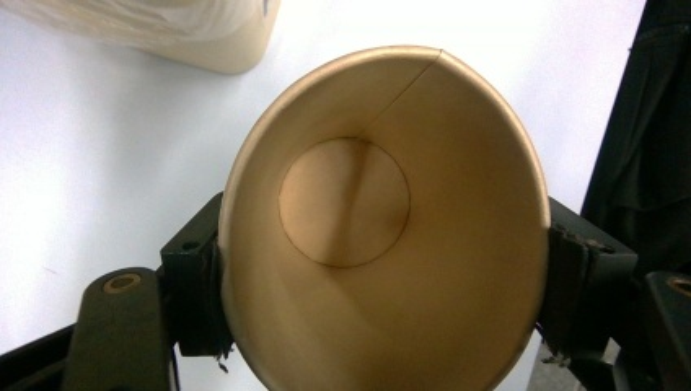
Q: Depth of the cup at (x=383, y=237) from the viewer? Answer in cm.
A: 14.1 cm
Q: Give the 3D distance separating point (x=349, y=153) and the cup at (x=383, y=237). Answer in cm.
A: 3.6 cm
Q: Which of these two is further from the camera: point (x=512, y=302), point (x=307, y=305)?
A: Point (x=307, y=305)
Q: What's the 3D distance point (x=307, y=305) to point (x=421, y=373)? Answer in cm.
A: 3.8 cm
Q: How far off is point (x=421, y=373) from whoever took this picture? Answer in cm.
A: 8.1 cm
